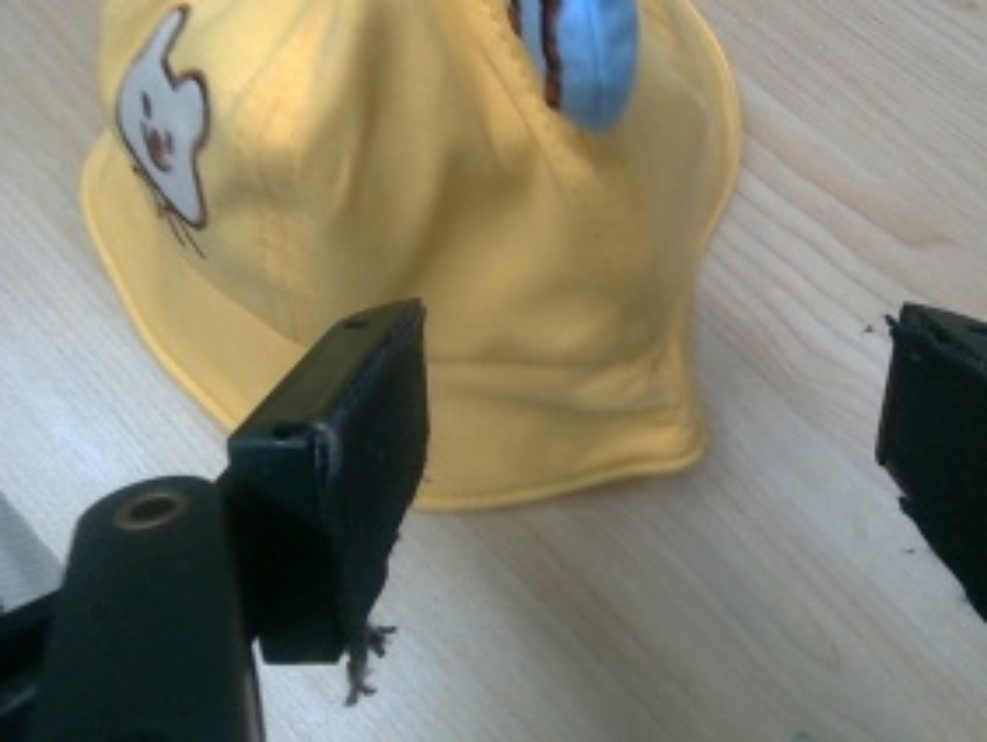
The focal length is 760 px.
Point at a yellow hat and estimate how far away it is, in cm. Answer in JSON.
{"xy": [418, 92], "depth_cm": 13.1}
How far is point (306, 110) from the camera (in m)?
0.13
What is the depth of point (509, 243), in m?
0.15
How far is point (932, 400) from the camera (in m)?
0.09
